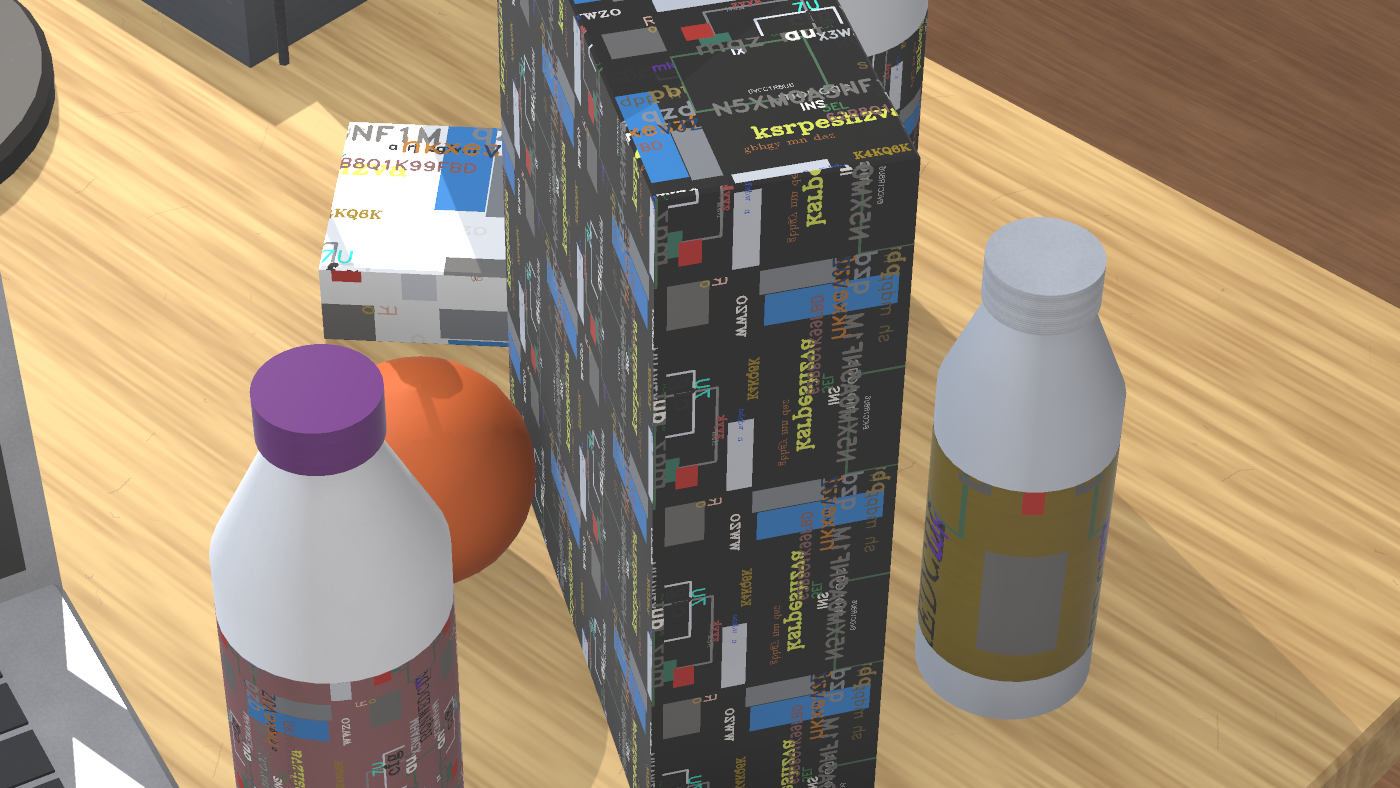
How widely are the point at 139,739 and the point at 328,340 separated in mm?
176

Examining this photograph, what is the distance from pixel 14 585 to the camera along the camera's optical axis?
915mm

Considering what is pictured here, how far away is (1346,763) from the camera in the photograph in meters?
0.90

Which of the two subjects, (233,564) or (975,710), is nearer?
(233,564)

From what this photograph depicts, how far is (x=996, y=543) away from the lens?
33.96 inches

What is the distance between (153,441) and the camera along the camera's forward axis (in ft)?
3.22

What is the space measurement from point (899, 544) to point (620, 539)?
0.465 ft

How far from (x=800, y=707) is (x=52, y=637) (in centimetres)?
20.8

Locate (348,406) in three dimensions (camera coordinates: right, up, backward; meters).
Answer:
(-0.078, -0.003, -0.750)

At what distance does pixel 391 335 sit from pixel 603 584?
171 mm

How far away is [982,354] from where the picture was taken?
2.748 ft

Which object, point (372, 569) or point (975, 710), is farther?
point (975, 710)

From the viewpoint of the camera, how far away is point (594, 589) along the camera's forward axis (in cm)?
88.5

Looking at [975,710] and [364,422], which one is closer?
[364,422]

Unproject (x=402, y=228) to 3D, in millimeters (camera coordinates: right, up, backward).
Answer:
(-89, 50, -1010)

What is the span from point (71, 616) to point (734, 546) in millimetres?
211

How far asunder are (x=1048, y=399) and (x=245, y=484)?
20.1cm

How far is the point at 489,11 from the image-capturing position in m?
1.14

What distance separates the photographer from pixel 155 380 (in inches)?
39.42

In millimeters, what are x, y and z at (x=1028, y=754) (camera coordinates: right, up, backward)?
(88, -96, -897)

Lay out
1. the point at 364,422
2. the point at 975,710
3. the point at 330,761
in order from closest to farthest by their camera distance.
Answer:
the point at 364,422 → the point at 330,761 → the point at 975,710

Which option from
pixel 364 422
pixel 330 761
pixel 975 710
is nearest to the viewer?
pixel 364 422

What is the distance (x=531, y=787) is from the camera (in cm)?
88.6
